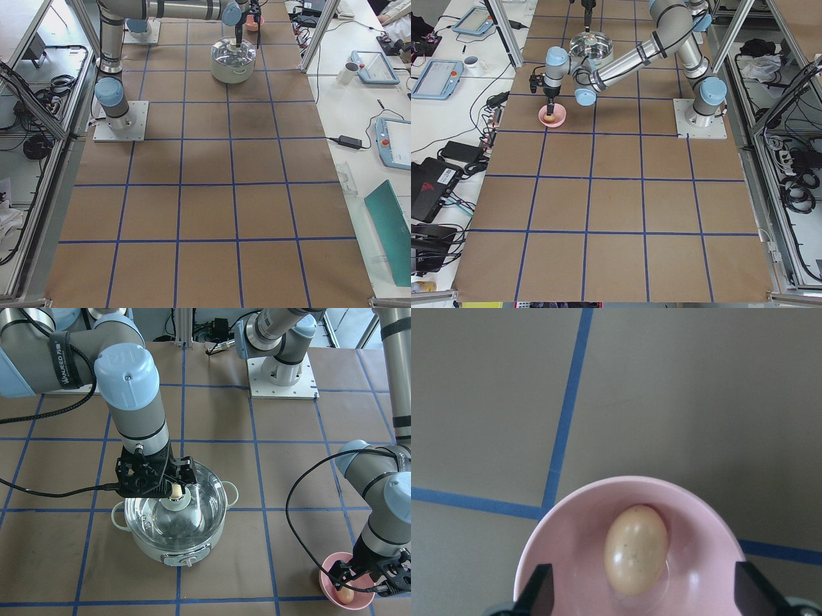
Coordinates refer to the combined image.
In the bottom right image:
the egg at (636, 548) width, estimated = 4.2 centimetres
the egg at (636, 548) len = 6.0 centimetres
